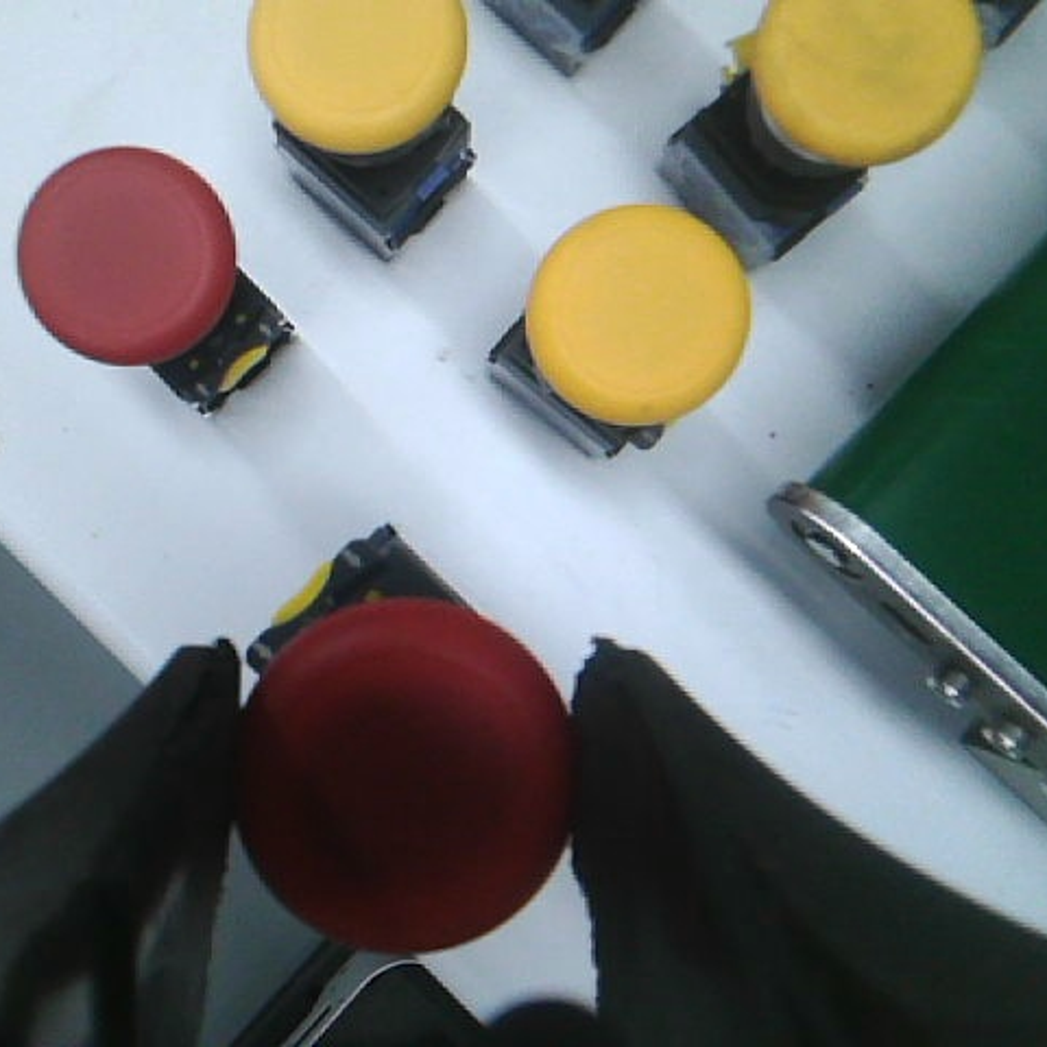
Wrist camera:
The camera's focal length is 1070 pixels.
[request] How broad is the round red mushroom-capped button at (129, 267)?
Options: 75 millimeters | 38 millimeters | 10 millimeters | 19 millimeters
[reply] 38 millimeters
